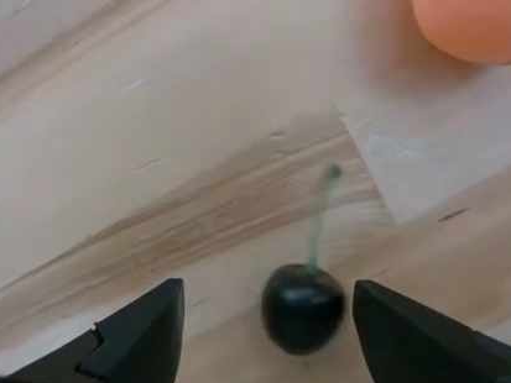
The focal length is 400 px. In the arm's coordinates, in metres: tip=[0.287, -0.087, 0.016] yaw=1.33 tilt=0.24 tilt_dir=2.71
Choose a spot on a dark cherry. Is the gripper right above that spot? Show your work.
Dark cherry: pixel (302, 294)
Spot straight below the gripper: (255, 262)
Error right in the picture ≈ 0.014 m
Error up in the picture ≈ -0.008 m
Picture right, in the arm's axes = (cos(yaw), sin(yaw)) = (cos(1.33), sin(1.33)) = (0.238, 0.971)
Picture up, in the arm's axes = (-sin(yaw), cos(yaw)) = (-0.971, 0.238)
Move = error right · picture right + error up · picture up = 0.014 · (0.238, 0.971) + (-0.008) · (-0.971, 0.238) = (0.011, 0.012) m
Goal = tip + move = (0.287, -0.087) + (0.011, 0.012) = (0.298, -0.075) m
Distance to move = √(0.011² + 0.012²) = 0.016 m
Lined up (within 0.02 m)? 0.016 < 0.02, so yes
